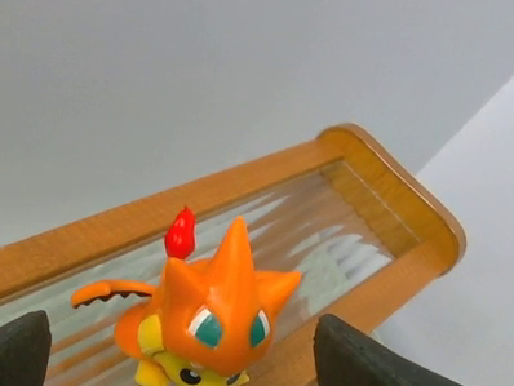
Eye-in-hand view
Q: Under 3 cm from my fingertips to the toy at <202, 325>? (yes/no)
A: yes
